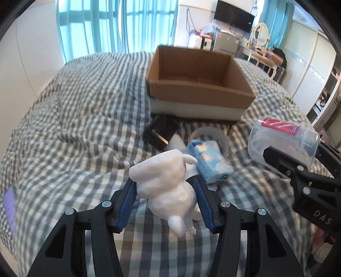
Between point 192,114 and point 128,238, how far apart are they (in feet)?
0.798

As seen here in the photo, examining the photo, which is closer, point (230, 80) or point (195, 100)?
point (195, 100)

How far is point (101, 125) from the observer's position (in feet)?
0.802

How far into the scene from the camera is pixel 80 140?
208mm

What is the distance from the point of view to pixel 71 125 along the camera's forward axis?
24.7 centimetres

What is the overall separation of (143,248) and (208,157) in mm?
140

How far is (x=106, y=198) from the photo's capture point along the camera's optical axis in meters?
0.121

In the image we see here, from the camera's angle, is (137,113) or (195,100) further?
(137,113)

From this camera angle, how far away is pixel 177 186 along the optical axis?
93 millimetres

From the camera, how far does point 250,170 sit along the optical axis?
0.180 meters

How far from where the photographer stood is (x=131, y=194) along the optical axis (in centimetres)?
9.2

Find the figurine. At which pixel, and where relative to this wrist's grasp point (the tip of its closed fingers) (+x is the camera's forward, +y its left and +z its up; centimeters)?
(166,183), offset (-4.1, -0.1, 0.8)

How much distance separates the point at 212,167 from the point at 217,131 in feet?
0.424

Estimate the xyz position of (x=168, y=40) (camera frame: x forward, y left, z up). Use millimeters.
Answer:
(1742, -44, 1841)

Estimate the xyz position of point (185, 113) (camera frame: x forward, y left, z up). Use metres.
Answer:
(0.261, -0.040, 0.068)

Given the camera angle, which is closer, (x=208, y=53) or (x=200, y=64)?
(x=208, y=53)

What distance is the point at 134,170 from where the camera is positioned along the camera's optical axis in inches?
3.75

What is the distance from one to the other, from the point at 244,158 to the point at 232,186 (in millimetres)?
80
